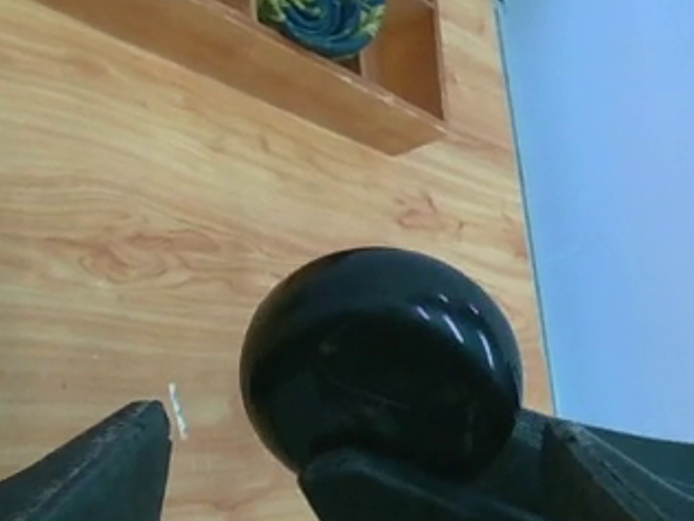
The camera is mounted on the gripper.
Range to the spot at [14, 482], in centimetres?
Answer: 10.5 centimetres
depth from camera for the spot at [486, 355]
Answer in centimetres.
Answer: 13.6 centimetres
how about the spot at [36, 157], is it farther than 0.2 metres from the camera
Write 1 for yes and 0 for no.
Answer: 1
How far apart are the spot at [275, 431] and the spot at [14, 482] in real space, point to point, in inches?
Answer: 2.0 inches
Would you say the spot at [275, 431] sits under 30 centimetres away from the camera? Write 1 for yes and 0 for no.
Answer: 1
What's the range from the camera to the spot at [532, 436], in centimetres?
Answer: 16.3 centimetres
